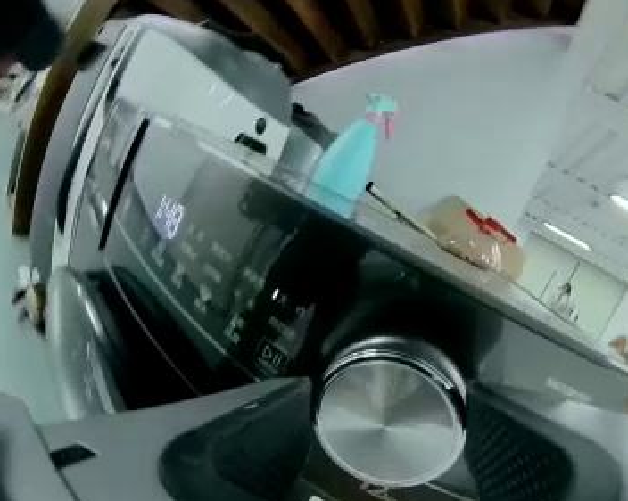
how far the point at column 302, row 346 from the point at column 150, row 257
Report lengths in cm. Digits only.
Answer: 13
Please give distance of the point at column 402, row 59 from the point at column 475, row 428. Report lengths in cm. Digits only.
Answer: 202
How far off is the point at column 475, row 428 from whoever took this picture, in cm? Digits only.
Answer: 7
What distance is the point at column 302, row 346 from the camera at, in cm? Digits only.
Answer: 13
